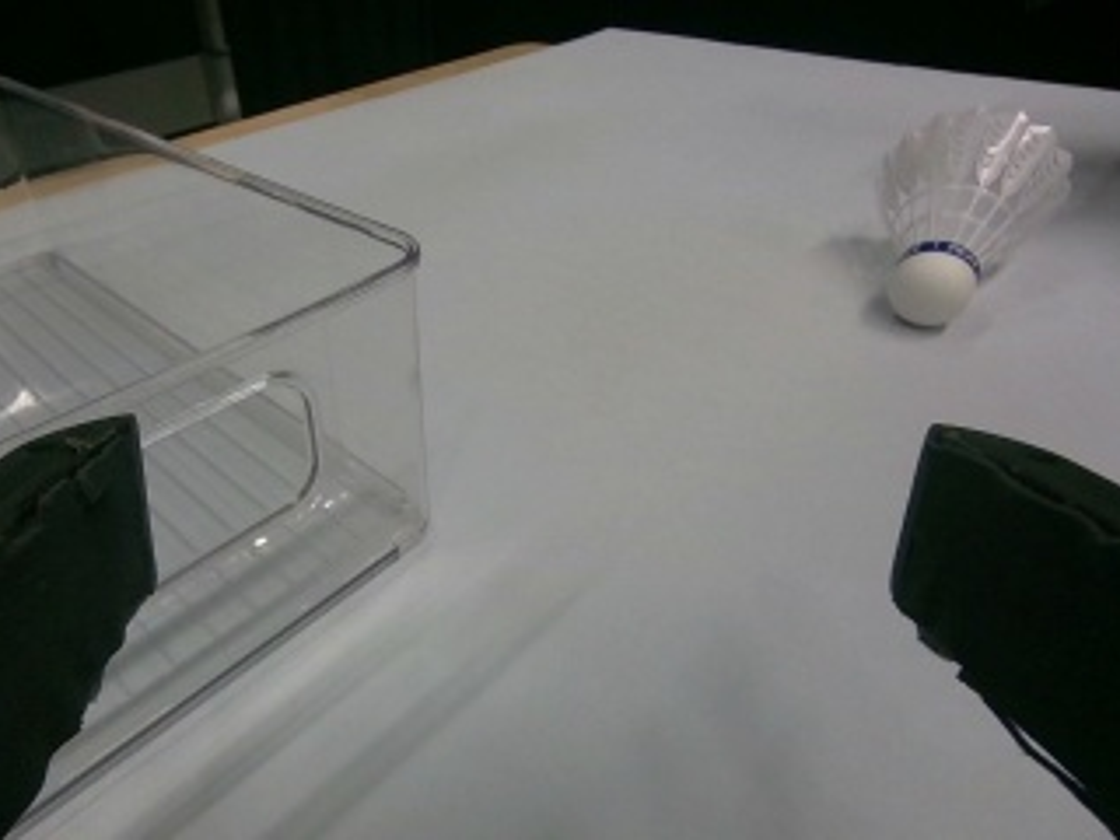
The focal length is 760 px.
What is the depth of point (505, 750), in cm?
15.1
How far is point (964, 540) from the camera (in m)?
0.08
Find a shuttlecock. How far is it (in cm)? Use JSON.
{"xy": [960, 194], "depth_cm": 26.8}
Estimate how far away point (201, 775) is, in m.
0.15
